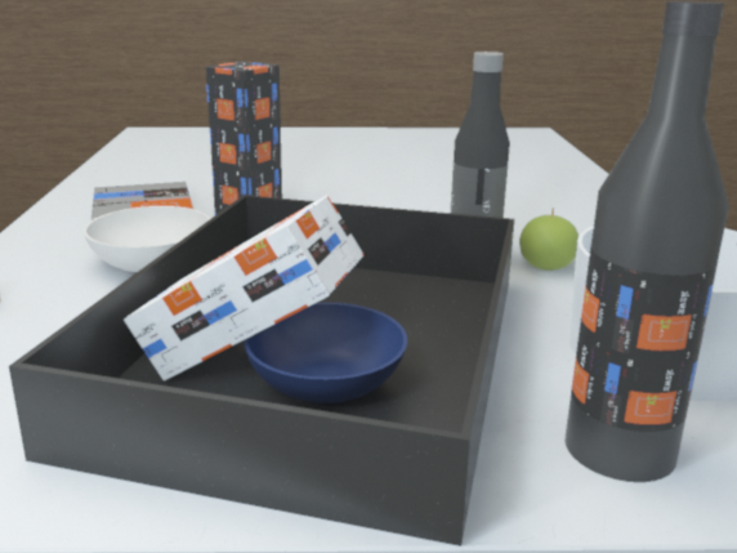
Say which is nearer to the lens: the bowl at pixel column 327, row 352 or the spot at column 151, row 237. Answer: The bowl at pixel column 327, row 352.
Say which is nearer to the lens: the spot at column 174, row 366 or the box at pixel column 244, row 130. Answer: The spot at column 174, row 366.
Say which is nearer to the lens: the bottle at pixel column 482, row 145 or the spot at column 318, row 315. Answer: The spot at column 318, row 315.
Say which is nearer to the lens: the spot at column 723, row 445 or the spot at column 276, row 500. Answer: The spot at column 276, row 500.
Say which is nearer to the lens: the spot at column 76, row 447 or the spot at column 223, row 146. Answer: The spot at column 76, row 447.
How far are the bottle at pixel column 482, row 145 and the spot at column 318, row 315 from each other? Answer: 27.7 cm.
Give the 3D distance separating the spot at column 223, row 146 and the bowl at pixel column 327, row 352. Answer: 41.9 cm.
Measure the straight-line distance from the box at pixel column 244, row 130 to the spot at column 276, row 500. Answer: 56.9 cm.
